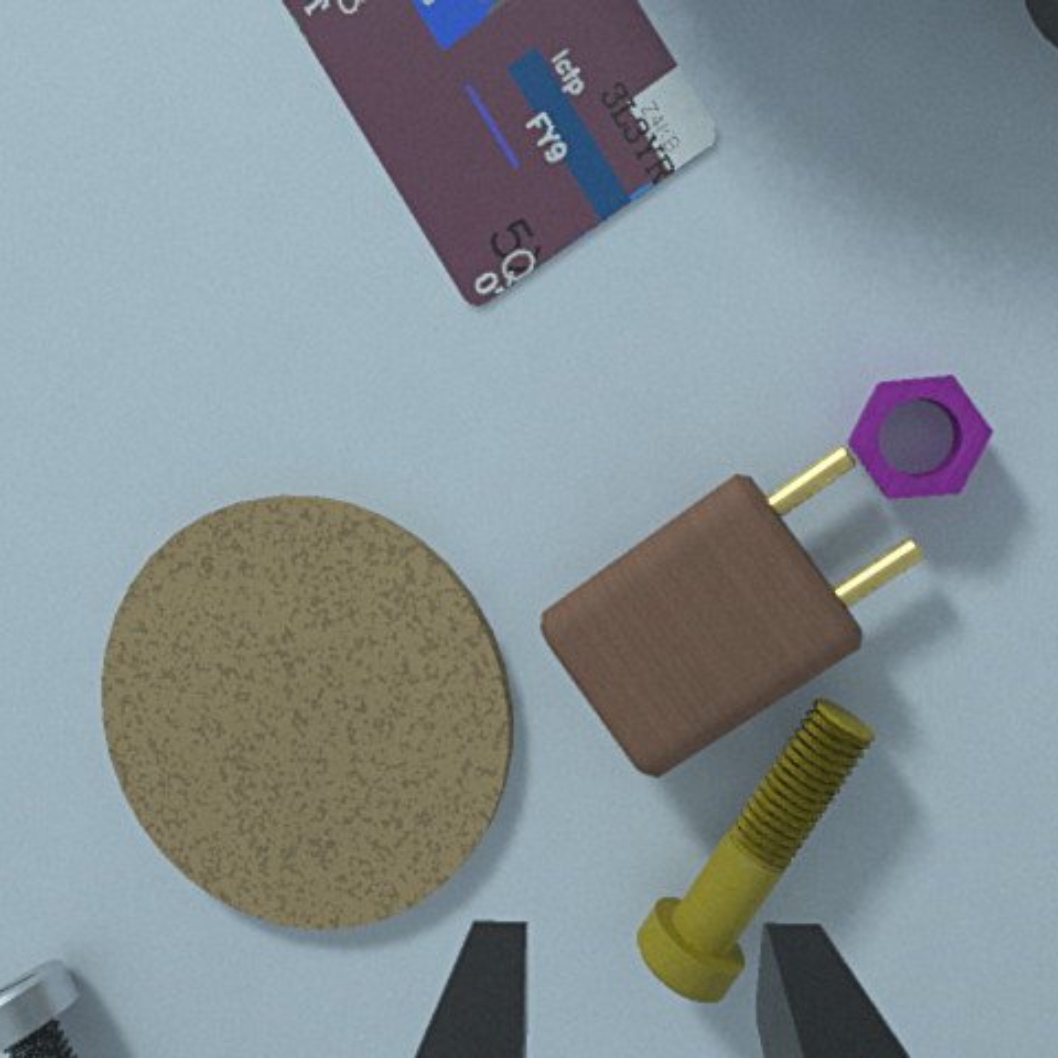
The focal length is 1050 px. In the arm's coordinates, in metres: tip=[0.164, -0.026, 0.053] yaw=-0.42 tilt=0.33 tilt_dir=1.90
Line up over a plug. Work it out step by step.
Plug: at (710, 620)
Going straight down, the gripper lands at: (707, 737)
Error right in the image ~ 0.002 m
Error up in the image ~ 0.025 m
Image right, in the arm's axes = (cos(yaw), sin(yaw)) = (cos(-0.42), sin(-0.42)) = (0.913, -0.408)
Image up, in the arm's axes = (-sin(yaw), cos(yaw)) = (0.408, 0.913)
Move = error right * image right + error up * image up = 0.002 * (0.913, -0.408) + 0.025 * (0.408, 0.913) = (0.012, 0.022) m
Goal = tip + move = (0.164, -0.026) + (0.012, 0.022) = (0.176, -0.004) m
Distance to move = sqrt(0.012**2 + 0.022**2) = 0.025 m
Lined up to begin with (within 0.02 m)? 0.025 >= 0.02, so no
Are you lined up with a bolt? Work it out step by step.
Bolt: at (752, 858)
Going straight down, the gripper lands at: (707, 737)
Error right in the image ~ 0.009 m
Error up in the image ~ -0.016 m
Image right, in the arm's axes = (cos(yaw), sin(yaw)) = (cos(-0.42), sin(-0.42)) = (0.913, -0.408)
Image up, in the arm's axes = (-sin(yaw), cos(yaw)) = (0.408, 0.913)
Move = error right * image right + error up * image up = 0.009 * (0.913, -0.408) + (-0.016) * (0.408, 0.913) = (0.002, -0.018) m
Goal = tip + move = (0.164, -0.026) + (0.002, -0.018) = (0.166, -0.044) m
Distance to move = sqrt(0.002**2 + (-0.018)**2) = 0.018 m
Lined up (within 0.02 m)? 0.018 < 0.02, so yes
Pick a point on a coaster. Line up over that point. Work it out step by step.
Coaster: at (307, 710)
Going straight down, the gripper lands at: (707, 737)
Error right in the image ~ -0.078 m
Error up in the image ~ 0.001 m
Image right, in the arm's axes = (cos(yaw), sin(yaw)) = (cos(-0.42), sin(-0.42)) = (0.913, -0.408)
Image up, in the arm's axes = (-sin(yaw), cos(yaw)) = (0.408, 0.913)
Move = error right * image right + error up * image up = -0.078 * (0.913, -0.408) + 0.001 * (0.408, 0.913) = (-0.071, 0.033) m
Goal = tip + move = (0.164, -0.026) + (-0.071, 0.033) = (0.093, 0.007) m
Distance to move = sqrt((-0.071)**2 + 0.033**2) = 0.078 m
Lined up to begin with (within 0.02 m)? 0.078 >= 0.02, so no
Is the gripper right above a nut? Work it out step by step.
Nut: at (962, 437)
Going straight down, the gripper lands at: (707, 737)
Error right in the image ~ 0.041 m
Error up in the image ~ 0.056 m
Image right, in the arm's axes = (cos(yaw), sin(yaw)) = (cos(-0.42), sin(-0.42)) = (0.913, -0.408)
Image up, in the arm's axes = (-sin(yaw), cos(yaw)) = (0.408, 0.913)
Move = error right * image right + error up * image up = 0.041 * (0.913, -0.408) + 0.056 * (0.408, 0.913) = (0.060, 0.034) m
Goal = tip + move = (0.164, -0.026) + (0.060, 0.034) = (0.224, 0.008) m
Distance to move = sqrt(0.060**2 + 0.034**2) = 0.069 m
Lined up (within 0.02 m)? 0.069 >= 0.02, so no
